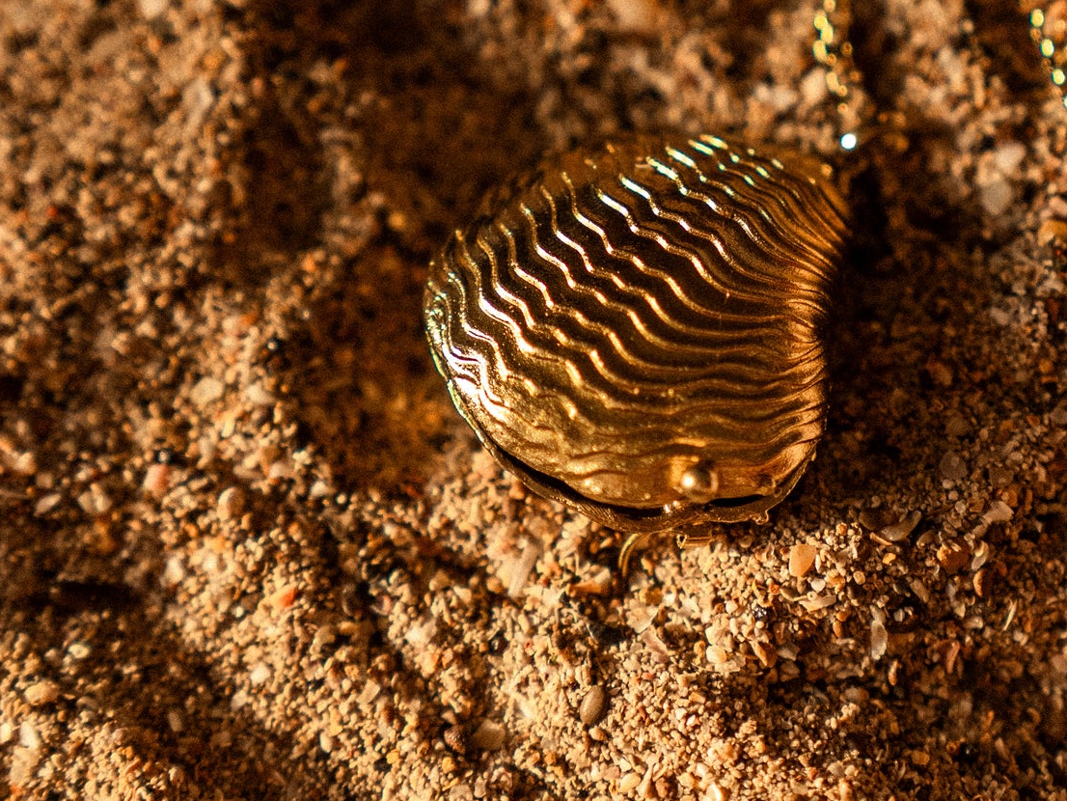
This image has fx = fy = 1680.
how wide is the gold shell pendant near (644,327), more than 10 mm? Return a boolean.
Answer:
true
What is the depth value of the gold shell pendant near (644,327) (mm)? Reply in plain English.
Answer:
The depth is 95 mm.
